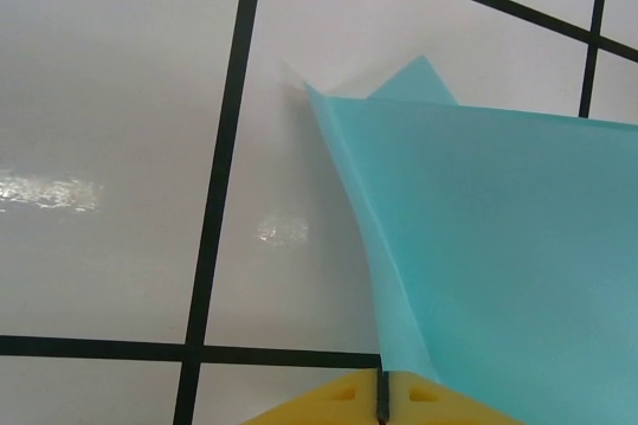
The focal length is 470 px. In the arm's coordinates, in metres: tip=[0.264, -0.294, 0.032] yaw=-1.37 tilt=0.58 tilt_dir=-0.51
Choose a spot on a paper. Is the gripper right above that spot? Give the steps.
Paper: at (540, 244)
Spot straight below the gripper: (343, 358)
Error right in the image ≈ 0.056 m
Error up in the image ≈ 0.027 m
Image right, in the arm's axes = (cos(yaw), sin(yaw)) = (cos(-1.37), sin(-1.37)) = (0.199, -0.980)
Image up, in the arm's axes = (-sin(yaw), cos(yaw)) = (0.980, 0.199)
Move = error right * image right + error up * image up = 0.056 * (0.199, -0.980) + 0.027 * (0.980, 0.199) = (0.038, -0.050) m
Goal = tip + move = (0.264, -0.294) + (0.038, -0.050) = (0.302, -0.344) m
Length of the move = sqrt(0.038^2 + (-0.050)^2) = 0.063 m
Lined up (within 0.02 m)? 0.063 >= 0.02, so no
